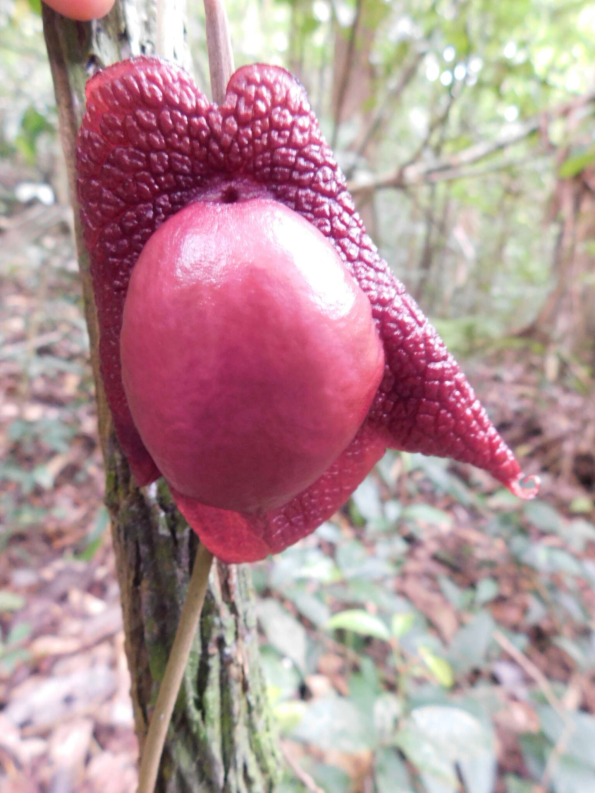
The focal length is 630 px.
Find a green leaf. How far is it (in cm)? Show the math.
Pixel: (451, 731)
Endpoints: (411, 712), (492, 751)
Span in the image = √((492 - 411)² + (751 - 712)²) = 90 px
Physical span ≈ 7.0 cm
Distance from the camera = focal length × physical span / span in the image = 630 × 7.0 / 90 = 49.0 cm
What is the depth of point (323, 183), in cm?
24.3
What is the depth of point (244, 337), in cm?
21.4
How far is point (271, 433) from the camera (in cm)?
22.1
